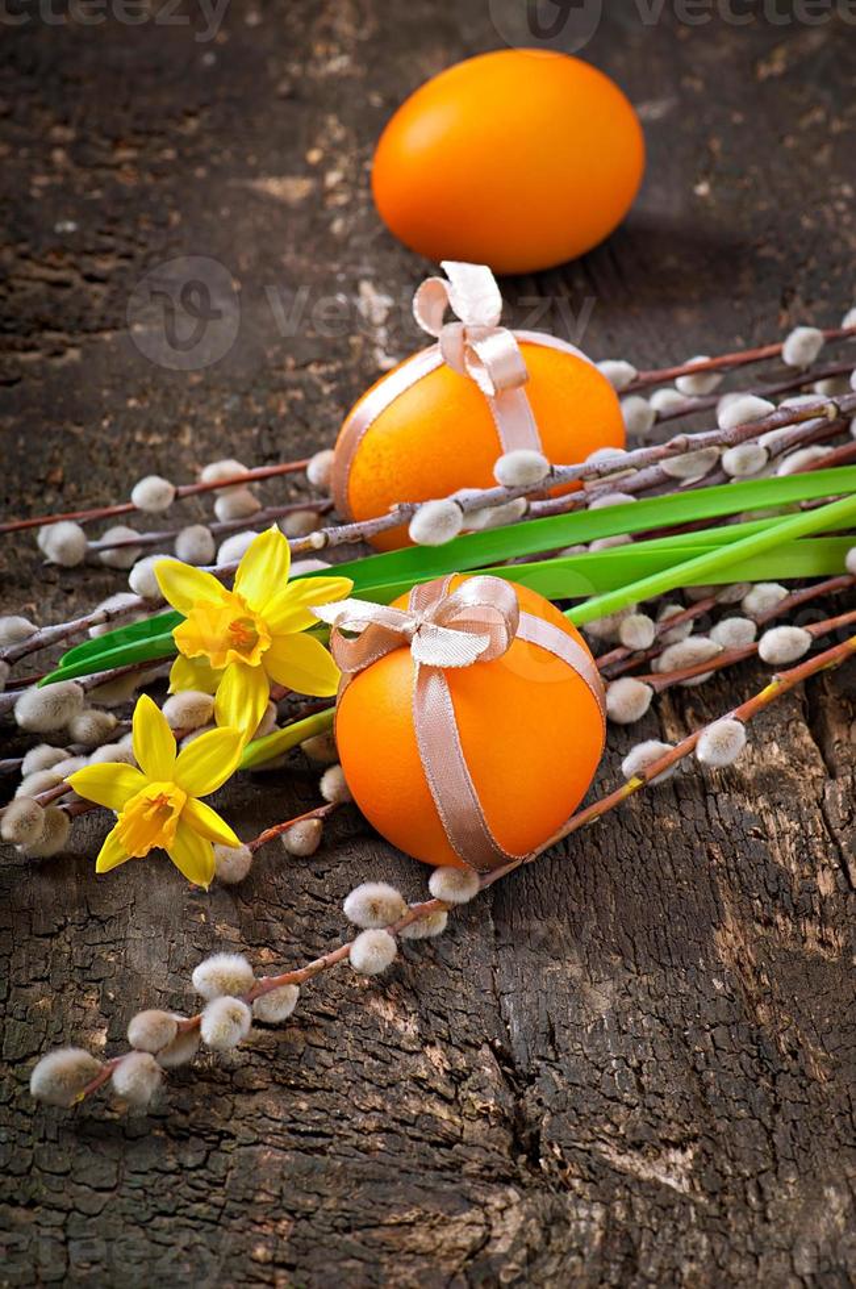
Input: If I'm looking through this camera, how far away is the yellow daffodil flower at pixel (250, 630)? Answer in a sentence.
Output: The yellow daffodil flower at pixel (250, 630) appears at a camera distance of 33.3 cm.
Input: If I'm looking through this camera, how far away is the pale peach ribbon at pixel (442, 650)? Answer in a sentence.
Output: The pale peach ribbon at pixel (442, 650) appears at a camera distance of 31.7 cm.
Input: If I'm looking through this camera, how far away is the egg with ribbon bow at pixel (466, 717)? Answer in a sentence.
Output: The egg with ribbon bow at pixel (466, 717) appears at a camera distance of 31.8 cm.
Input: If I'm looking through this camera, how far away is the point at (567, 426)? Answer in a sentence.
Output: The point at (567, 426) appears at a camera distance of 37.0 cm.
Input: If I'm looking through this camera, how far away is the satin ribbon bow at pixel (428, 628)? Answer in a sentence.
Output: The satin ribbon bow at pixel (428, 628) appears at a camera distance of 32.1 cm.
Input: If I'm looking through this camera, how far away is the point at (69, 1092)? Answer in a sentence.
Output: The point at (69, 1092) appears at a camera distance of 30.2 cm.
